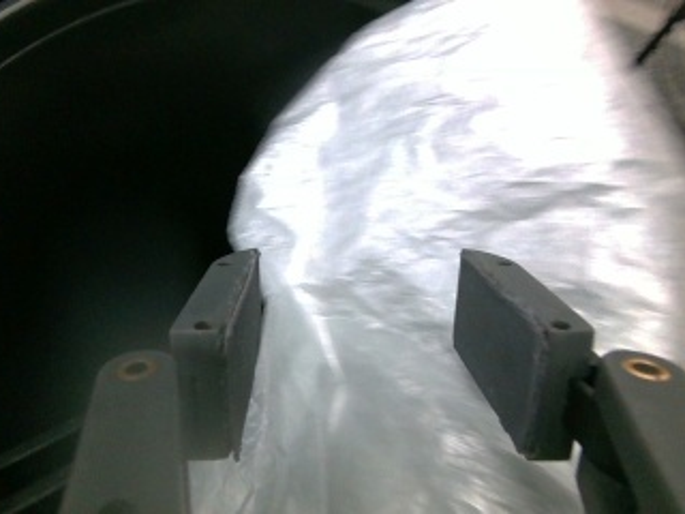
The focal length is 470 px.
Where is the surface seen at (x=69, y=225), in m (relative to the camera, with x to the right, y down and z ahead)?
(-0.130, -0.015, 0.215)

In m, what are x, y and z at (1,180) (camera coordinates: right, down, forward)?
(-0.141, -0.031, 0.183)

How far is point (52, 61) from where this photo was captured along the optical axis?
17.4 cm

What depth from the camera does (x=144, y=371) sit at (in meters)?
0.064

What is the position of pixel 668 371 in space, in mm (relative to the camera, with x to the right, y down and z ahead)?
(47, 17, 70)

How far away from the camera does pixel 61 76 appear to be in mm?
178

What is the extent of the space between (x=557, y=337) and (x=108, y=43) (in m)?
0.194

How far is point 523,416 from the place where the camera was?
81 mm

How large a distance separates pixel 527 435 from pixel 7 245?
215 mm

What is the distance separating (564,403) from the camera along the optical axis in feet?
0.256

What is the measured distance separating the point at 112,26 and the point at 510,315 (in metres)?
0.184

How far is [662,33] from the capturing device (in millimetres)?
984

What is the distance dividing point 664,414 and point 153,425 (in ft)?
0.210

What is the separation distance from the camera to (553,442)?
80 mm

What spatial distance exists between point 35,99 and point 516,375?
7.81 inches

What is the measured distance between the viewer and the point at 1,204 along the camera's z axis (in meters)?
0.187

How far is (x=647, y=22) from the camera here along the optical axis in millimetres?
1406
